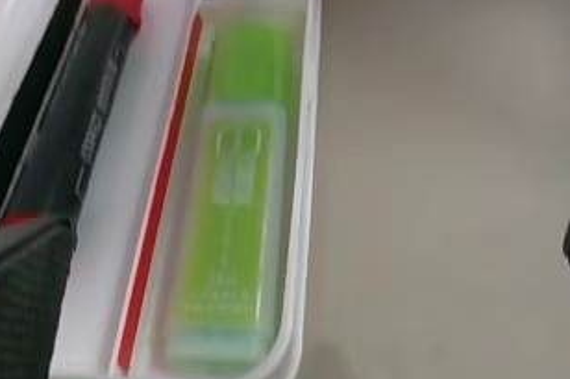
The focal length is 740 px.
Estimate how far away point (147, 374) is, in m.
0.167
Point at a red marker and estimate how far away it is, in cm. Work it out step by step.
Pixel: (69, 121)
Endpoints: (53, 88), (112, 108)
Apparent span = sqrt((112 - 53)^2 + (108 - 88)^2) = 62 px
Real span: about 1.9 cm
Depth = focal length * real span / apparent span = 740 * 1.9 / 62 = 22.7 cm
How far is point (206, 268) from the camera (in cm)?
18.2
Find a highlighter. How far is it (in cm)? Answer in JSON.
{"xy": [232, 189], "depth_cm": 19.6}
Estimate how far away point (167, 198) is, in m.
0.203
